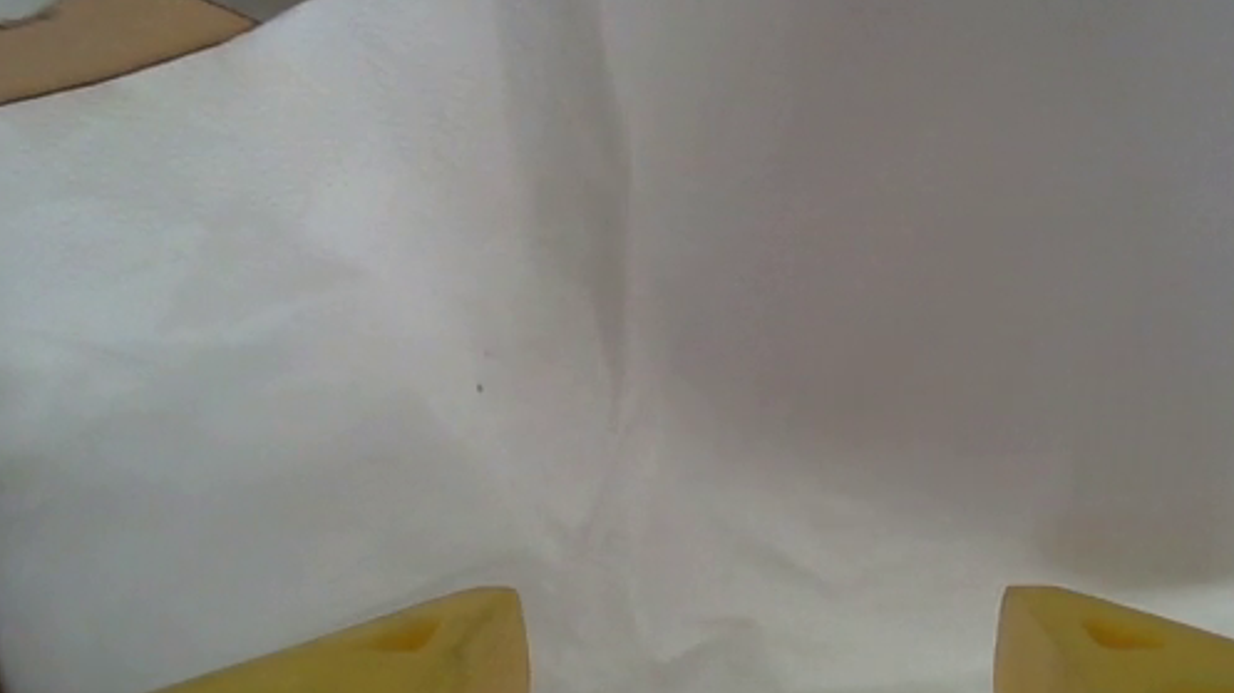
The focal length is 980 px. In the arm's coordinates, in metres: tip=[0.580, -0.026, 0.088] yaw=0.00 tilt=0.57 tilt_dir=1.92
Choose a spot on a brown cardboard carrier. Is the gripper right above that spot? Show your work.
Brown cardboard carrier: pixel (100, 33)
Spot straight below the gripper: (806, 574)
Error right in the picture ≈ -0.096 m
Error up in the picture ≈ 0.071 m
Picture right, in the arm's axes = (cos(yaw), sin(yaw)) = (cos(0.00), sin(0.00)) = (1.000, 0.000)
Picture up, in the arm's axes = (-sin(yaw), cos(yaw)) = (0.000, 1.000)
Move = error right * picture right + error up * picture up = -0.096 * (1.000, 0.000) + 0.071 * (0.000, 1.000) = (-0.096, 0.071) m
Goal = tip + move = (0.580, -0.026) + (-0.096, 0.071) = (0.484, 0.045) m
Length of the move = sqrt((-0.096)^2 + 0.071^2) = 0.119 m
Lined up (within 0.02 m)? 0.119 >= 0.02, so no
